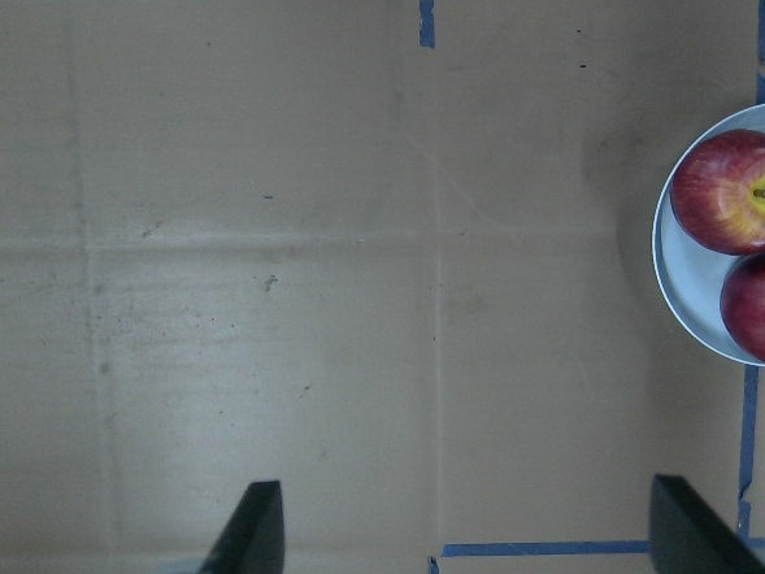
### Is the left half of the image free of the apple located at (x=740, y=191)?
yes

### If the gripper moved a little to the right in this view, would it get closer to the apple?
yes

